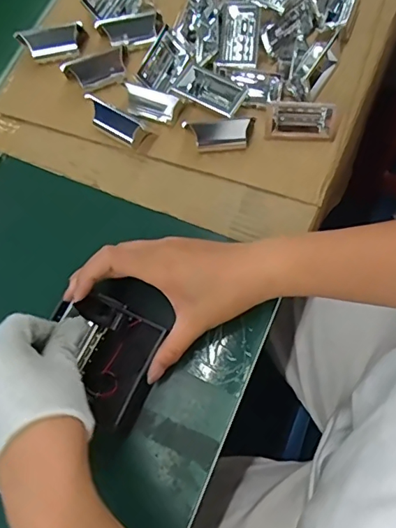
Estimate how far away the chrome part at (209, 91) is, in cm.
45.7
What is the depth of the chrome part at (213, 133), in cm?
44.1
